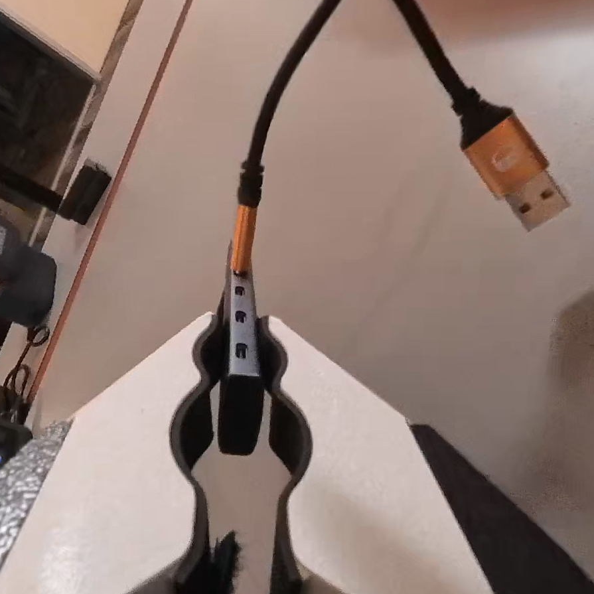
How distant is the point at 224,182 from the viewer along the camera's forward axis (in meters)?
0.348

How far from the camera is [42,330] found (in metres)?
0.493

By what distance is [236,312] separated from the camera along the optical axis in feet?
0.454

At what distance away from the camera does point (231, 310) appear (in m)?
0.139

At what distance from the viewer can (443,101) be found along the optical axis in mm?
239

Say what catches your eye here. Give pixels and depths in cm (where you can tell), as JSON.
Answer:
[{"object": "orange-sleeved connector", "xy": [512, 168], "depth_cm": 15.8}, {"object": "black cable", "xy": [298, 41]}, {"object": "grey hub", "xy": [240, 344], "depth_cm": 12.3}, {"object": "orange-collared plug", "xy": [245, 237], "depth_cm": 16.3}]

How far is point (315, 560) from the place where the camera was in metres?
0.067

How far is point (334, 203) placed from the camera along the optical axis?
260mm
